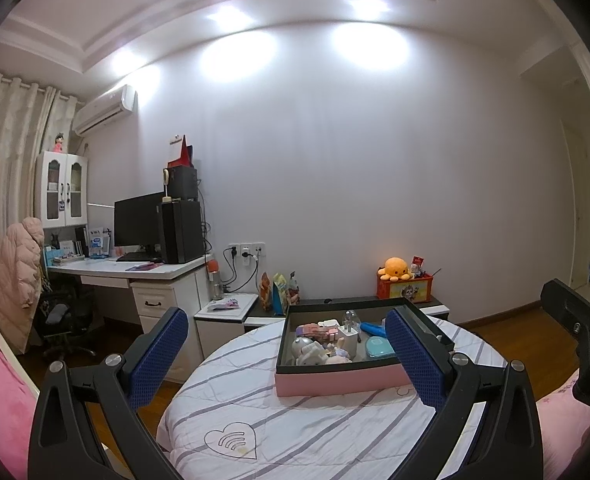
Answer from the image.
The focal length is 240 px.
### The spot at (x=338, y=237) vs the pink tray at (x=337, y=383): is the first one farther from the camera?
Yes.

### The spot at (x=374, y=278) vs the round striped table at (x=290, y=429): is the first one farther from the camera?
Yes.

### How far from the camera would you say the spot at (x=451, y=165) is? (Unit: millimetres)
About 1385 mm.

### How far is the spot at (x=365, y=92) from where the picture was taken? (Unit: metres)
About 1.389 m.

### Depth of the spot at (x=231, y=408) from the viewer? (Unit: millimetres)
About 265 mm.

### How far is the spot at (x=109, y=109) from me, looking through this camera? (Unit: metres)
About 1.418 m.

